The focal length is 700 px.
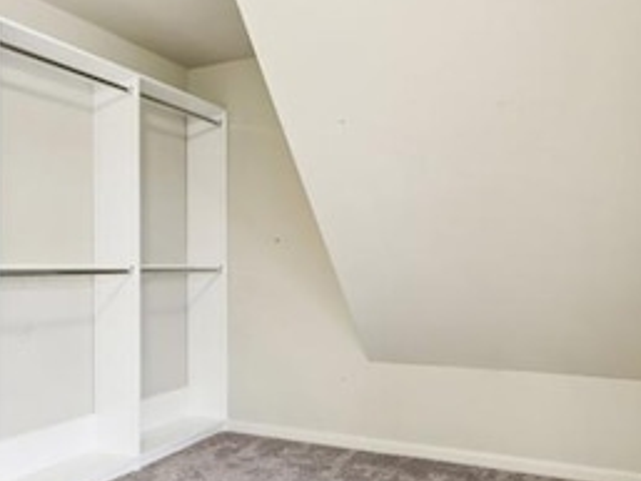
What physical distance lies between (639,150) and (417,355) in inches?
67.4

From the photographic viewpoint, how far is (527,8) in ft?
8.30

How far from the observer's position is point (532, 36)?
2593 millimetres

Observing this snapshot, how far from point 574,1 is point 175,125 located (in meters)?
2.68

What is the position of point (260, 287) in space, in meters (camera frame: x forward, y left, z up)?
(4.49, 0.41, -0.31)

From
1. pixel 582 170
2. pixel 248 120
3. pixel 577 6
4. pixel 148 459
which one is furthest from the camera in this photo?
pixel 248 120

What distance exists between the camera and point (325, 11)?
2.65 metres

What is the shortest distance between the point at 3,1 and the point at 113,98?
0.75 meters

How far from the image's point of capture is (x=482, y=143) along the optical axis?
293 centimetres

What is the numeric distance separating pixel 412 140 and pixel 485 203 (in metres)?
0.44

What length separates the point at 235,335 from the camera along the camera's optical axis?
14.9ft

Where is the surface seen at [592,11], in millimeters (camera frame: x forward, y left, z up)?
(2508, -862, 739)

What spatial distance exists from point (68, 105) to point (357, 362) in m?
2.23

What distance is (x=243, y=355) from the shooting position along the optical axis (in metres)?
4.52

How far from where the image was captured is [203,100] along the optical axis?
437 centimetres

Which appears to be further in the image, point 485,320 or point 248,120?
point 248,120

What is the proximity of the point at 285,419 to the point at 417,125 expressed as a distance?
2275 millimetres

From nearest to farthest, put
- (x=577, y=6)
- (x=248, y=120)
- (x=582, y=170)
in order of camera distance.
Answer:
(x=577, y=6) → (x=582, y=170) → (x=248, y=120)

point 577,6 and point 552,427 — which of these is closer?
point 577,6

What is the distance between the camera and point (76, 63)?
3.32m

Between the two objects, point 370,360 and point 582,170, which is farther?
point 370,360

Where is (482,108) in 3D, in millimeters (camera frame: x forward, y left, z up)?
(2819, -590, 491)

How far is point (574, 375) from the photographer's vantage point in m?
3.92
